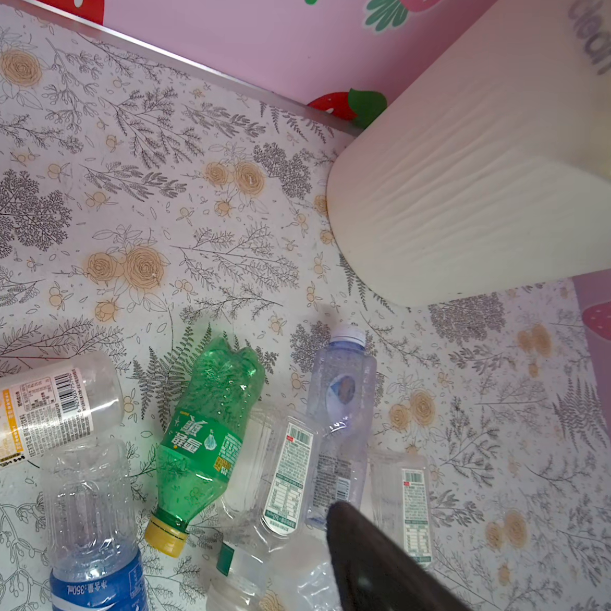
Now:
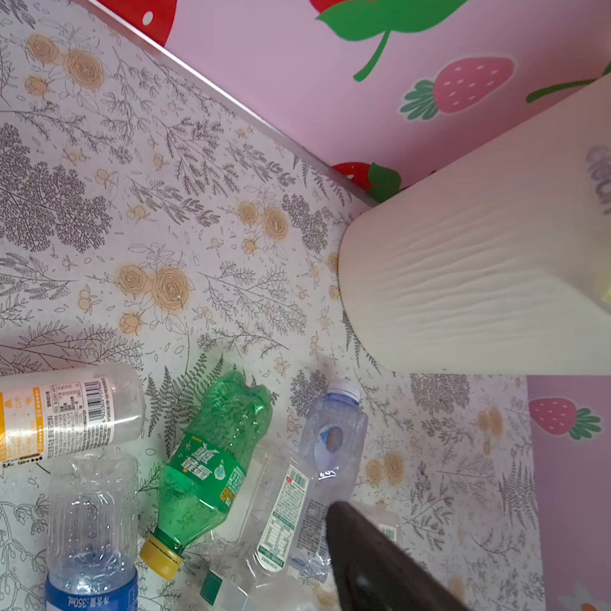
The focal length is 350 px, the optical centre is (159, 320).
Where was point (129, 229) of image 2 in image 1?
[91, 217]
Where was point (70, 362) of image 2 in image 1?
[49, 360]
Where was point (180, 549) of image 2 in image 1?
[182, 525]
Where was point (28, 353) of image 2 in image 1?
[6, 359]
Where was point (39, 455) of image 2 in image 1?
[20, 455]
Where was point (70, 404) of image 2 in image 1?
[41, 400]
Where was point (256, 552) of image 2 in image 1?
[263, 517]
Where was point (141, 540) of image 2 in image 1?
[146, 521]
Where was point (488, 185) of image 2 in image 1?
[467, 78]
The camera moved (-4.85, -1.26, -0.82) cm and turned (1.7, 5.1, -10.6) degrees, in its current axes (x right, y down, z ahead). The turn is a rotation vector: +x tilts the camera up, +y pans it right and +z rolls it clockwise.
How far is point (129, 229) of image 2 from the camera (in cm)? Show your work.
In image 1: (91, 217)
Lens distortion: small, but non-square pixels can throw off triangulation
Depth ≈ 34.1 cm
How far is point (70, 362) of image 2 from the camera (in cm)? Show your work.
In image 1: (49, 360)
Lens distortion: small
Without the rotation = (49, 360) rotated by (-1.7, -5.1, 10.6) degrees = (7, 347)
Shift in x = 7 - 70 = -63 px
Pixels from centre = 7 - 159 = -152 px
Depth = (focal length * move right - pixels from centre * move ahead) / shift = (350 * (-4.85) - (-152) * (-0.82)) / (-63) = (-1697.5 - 124.64) / (-63) = -1822.14 / (-63) = 28.9 cm
